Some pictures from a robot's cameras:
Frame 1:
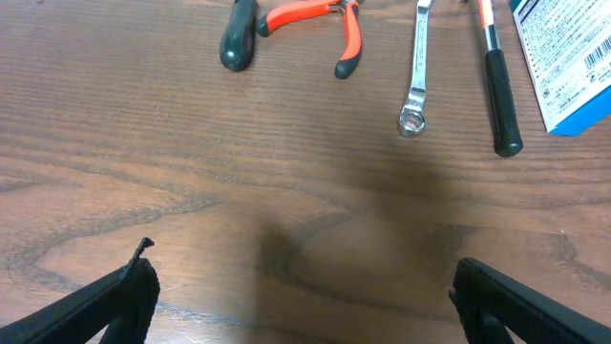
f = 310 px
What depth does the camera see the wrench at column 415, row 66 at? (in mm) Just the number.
241

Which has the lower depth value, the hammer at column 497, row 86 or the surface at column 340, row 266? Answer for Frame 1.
surface at column 340, row 266

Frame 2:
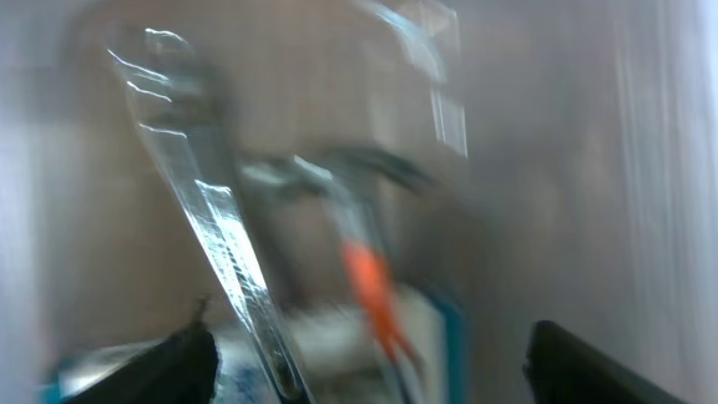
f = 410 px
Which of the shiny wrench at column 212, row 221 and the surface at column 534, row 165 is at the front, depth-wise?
shiny wrench at column 212, row 221

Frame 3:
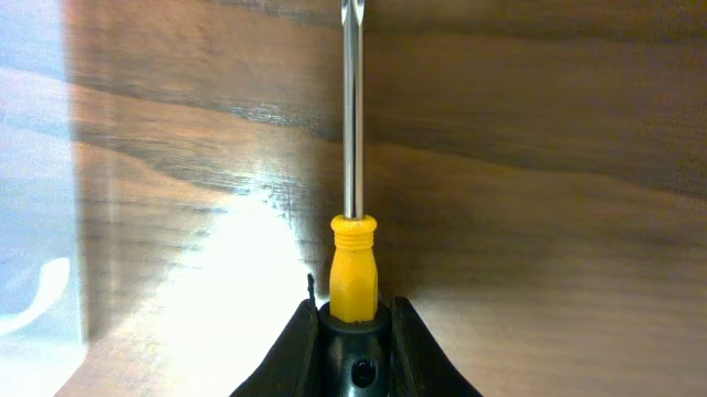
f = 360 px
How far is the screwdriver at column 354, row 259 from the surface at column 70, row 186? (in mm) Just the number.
82

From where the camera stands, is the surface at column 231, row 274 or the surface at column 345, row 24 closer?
surface at column 345, row 24

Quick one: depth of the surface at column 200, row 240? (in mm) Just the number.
101

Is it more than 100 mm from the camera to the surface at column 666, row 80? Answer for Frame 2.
yes

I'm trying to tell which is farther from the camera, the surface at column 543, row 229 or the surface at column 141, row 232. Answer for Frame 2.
surface at column 543, row 229

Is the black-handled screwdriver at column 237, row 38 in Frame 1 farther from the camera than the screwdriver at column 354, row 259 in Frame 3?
yes

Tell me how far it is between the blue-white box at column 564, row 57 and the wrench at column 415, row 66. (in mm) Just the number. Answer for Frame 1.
96

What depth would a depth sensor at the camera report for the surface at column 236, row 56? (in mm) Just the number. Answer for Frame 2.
151

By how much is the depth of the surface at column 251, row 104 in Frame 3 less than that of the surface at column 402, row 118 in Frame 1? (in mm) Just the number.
132

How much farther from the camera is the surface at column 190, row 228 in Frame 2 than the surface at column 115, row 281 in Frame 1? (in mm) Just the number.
69

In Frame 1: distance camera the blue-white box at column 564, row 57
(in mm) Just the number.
210

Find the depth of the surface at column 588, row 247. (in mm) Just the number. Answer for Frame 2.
221

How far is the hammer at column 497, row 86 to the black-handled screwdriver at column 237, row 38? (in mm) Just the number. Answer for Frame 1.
194

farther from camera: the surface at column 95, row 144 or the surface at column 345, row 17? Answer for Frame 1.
surface at column 345, row 17

